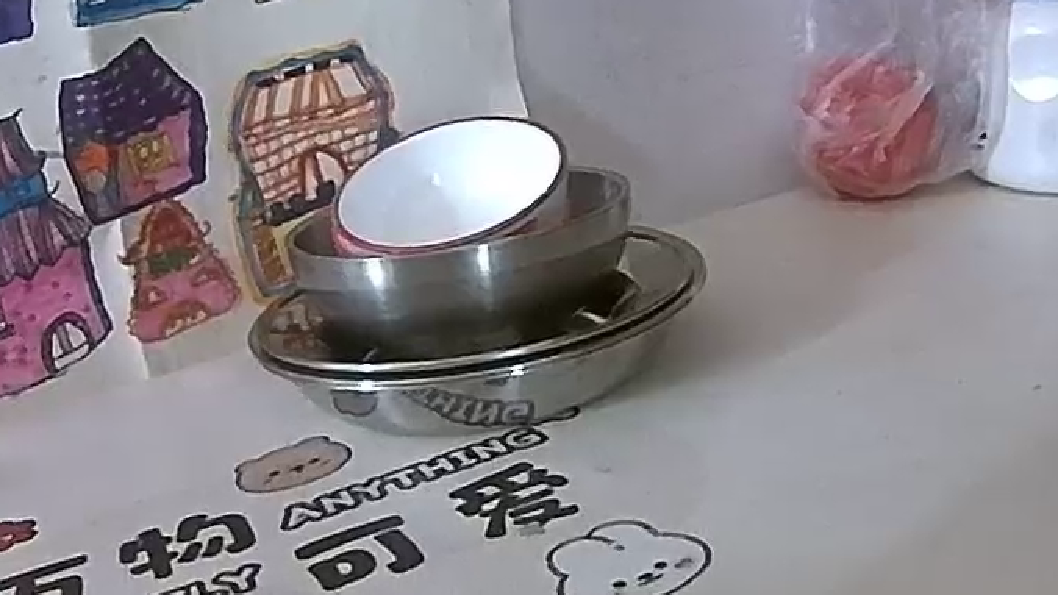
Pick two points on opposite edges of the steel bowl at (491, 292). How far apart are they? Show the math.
Real size ≈ 11.1 cm
Edges: (305, 299), (626, 246)
Apparent size = √((626 − 305)² + (299 − 246)²) = 325 px
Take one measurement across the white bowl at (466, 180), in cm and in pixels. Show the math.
Real size ≈ 8.7 cm
Edges: (335, 208), (566, 161)
Apparent size = √((566 − 335)² + (208 − 161)²) = 236 px
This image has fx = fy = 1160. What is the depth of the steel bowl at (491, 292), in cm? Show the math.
Depth = focal length × real size / apparent size = 1160 × 11.1 / 325 = 39.6 cm
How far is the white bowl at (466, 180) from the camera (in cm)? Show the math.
Depth = focal length × real size / apparent size = 1160 × 8.7 / 236 = 42.8 cm
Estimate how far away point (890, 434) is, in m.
0.336
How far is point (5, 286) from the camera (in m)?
0.427
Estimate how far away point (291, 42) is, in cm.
46.3
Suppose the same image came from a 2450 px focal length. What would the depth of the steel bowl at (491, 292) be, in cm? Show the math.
Depth = focal length × real size / apparent size = 2450 × 11.1 / 325 = 83.7 cm
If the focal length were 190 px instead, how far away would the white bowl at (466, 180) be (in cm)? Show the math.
Depth = focal length × real size / apparent size = 190 × 8.7 / 236 = 7.0 cm
